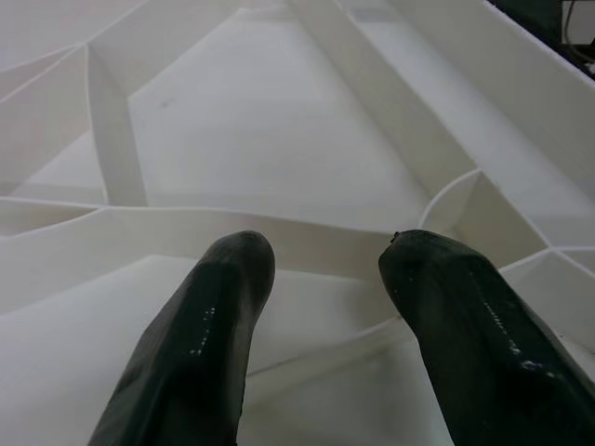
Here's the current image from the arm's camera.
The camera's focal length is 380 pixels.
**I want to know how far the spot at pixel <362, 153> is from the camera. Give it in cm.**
about 16.0 centimetres

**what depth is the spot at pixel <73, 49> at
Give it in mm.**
about 176 millimetres

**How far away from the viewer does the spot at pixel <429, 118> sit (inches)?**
about 5.7 inches

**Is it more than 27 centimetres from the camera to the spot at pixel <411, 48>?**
no

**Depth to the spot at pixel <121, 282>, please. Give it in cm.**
about 12.8 centimetres

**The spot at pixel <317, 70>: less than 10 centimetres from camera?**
no

